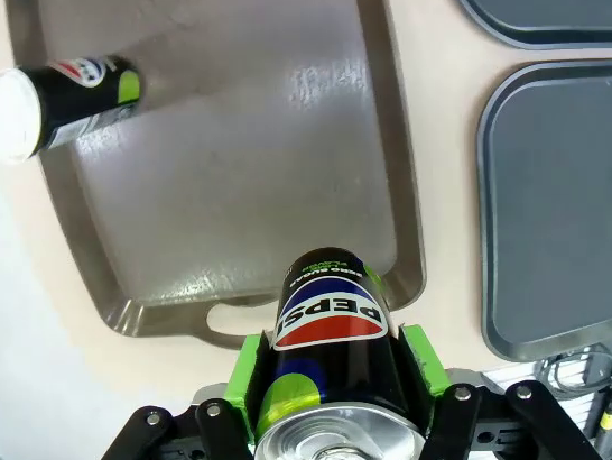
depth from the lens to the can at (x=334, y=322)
It's 141 mm away.
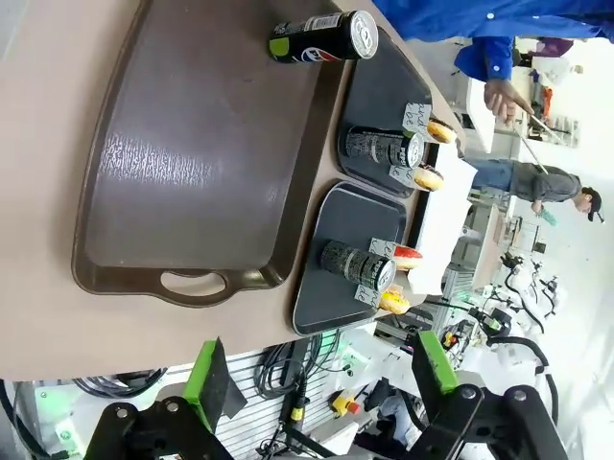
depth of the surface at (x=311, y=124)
It's 448 mm away.
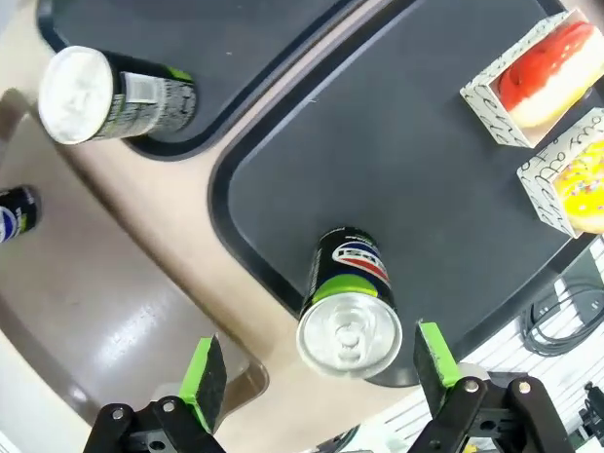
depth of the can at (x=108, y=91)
It's 142 mm away.
